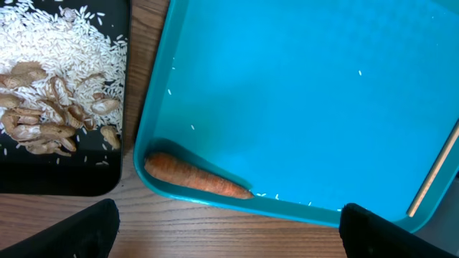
Along the tool's pointing axis, how far past the tip is the black tray seen at <65, 182>?
A) 0.021 m
B) 0.100 m
C) 0.046 m
B
Current distance from fingertips to the orange carrot seen at <197, 176>?
A) 0.149 m
B) 0.278 m
A
side-to-side offset of the black tray seen at <65, 182> from fingertips
A) right 0.153 m
B) left 0.153 m
B
